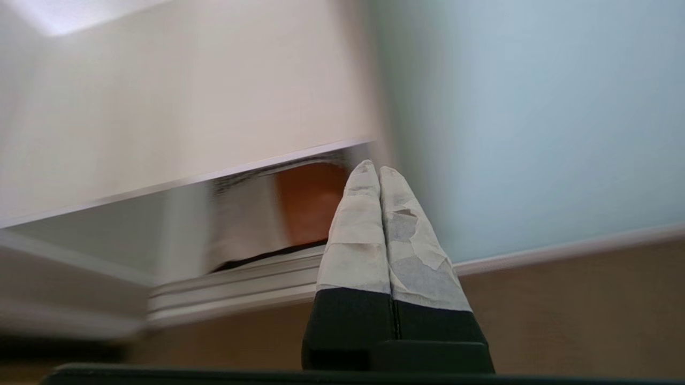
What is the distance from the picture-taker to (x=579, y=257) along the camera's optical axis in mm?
883

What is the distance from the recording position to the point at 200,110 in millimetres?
590

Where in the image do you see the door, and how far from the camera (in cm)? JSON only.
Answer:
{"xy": [207, 89], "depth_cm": 61.1}

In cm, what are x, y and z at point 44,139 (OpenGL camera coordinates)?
(-57.4, 10.5, -65.2)

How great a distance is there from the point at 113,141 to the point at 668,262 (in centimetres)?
126.6

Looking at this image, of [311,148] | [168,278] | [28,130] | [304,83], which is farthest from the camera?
[168,278]

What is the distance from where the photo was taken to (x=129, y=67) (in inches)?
27.29

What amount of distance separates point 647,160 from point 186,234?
1105mm

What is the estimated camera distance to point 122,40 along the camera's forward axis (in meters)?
0.740

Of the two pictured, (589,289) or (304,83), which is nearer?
(304,83)

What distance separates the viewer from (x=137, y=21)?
2.510 ft

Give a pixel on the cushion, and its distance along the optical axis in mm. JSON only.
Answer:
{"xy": [299, 203], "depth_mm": 868}

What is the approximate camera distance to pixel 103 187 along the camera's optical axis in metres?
0.562

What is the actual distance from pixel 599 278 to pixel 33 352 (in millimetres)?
1411

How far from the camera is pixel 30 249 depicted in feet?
2.221

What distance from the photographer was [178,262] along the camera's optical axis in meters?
1.014

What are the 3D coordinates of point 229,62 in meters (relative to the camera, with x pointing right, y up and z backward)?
(-0.212, 0.242, -0.632)

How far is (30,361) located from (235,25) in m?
0.865

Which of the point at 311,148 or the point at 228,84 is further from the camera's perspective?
the point at 228,84
